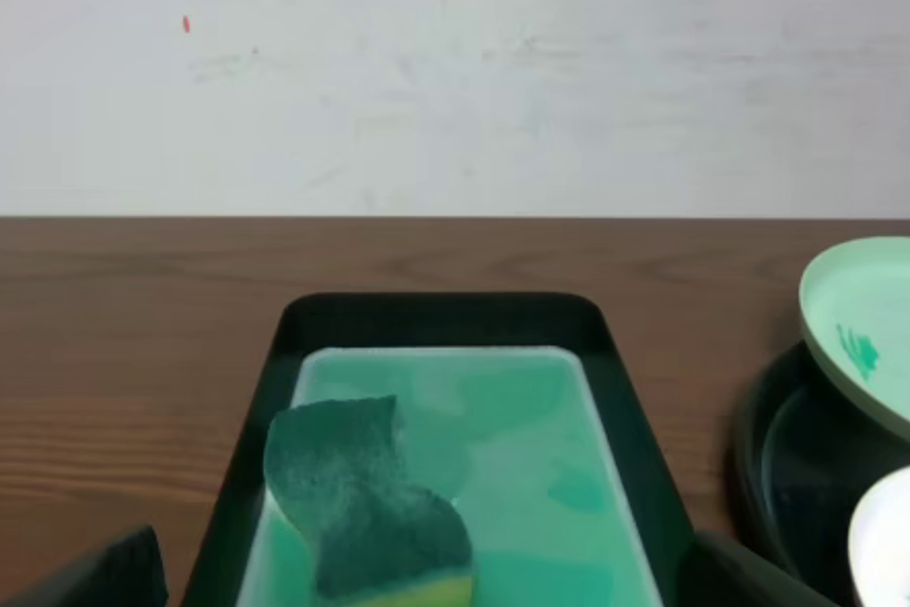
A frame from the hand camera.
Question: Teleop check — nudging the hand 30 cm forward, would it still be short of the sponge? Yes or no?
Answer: no

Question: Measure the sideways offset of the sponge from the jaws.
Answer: left: 1.5 cm

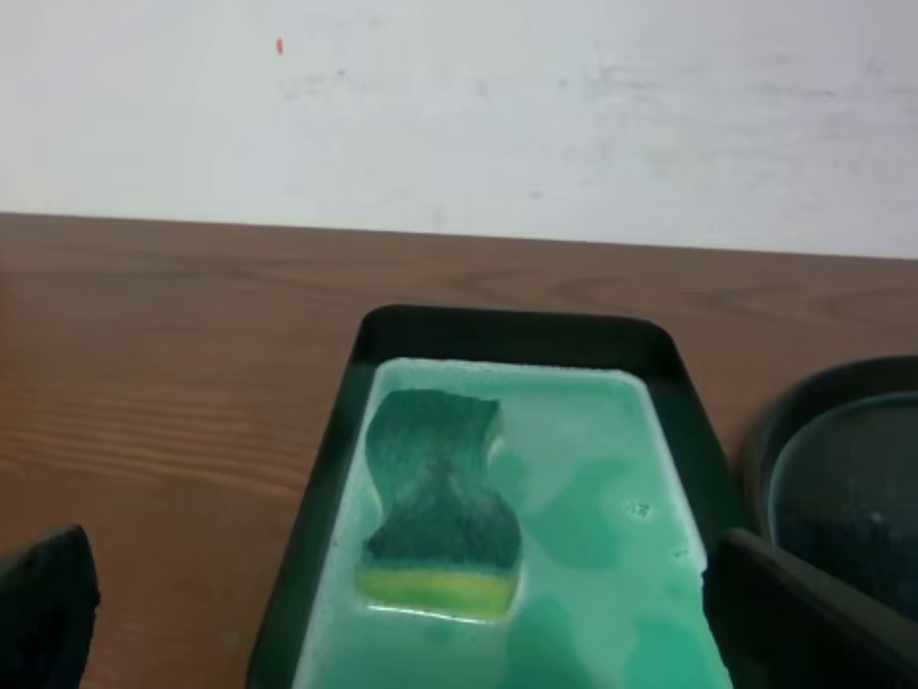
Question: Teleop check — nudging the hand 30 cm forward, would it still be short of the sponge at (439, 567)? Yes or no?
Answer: no

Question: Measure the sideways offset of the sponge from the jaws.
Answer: right: 1.5 cm

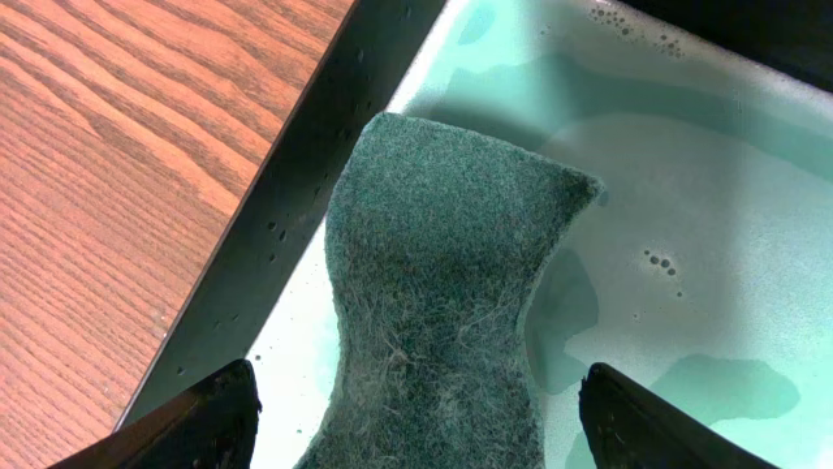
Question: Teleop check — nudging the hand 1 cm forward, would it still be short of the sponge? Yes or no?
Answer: yes

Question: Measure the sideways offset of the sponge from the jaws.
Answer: right: 1.0 cm

